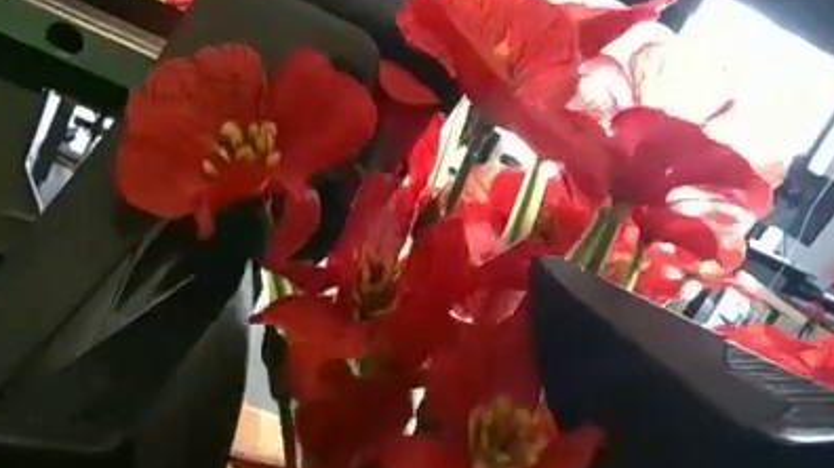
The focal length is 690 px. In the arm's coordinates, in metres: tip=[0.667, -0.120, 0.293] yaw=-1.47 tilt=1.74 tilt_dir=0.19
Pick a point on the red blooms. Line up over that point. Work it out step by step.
Red blooms: at (430, 332)
Going straight down, the gripper lands at: (407, 290)
Offset right in the picture ≈ 0.002 m
Offset up in the picture ≈ -0.015 m
Picture right, in the arm's axes = (cos(yaw), sin(yaw)) = (cos(-1.47), sin(-1.47)) = (0.101, -0.995)
Picture up, in the arm's axes = (-sin(yaw), cos(yaw)) = (0.995, 0.101)
Move = offset right × picture right + offset up × picture up = 0.002 × (0.101, -0.995) + (-0.015) × (0.995, 0.101) = (-0.015, -0.004) m
Target = tip + move = (0.667, -0.120) + (-0.015, -0.004) = (0.652, -0.124) m
Distance to move = √((-0.015)² + (-0.004)²) = 0.016 m
Already lined up (within 0.02 m)? 0.016 < 0.02, so yes
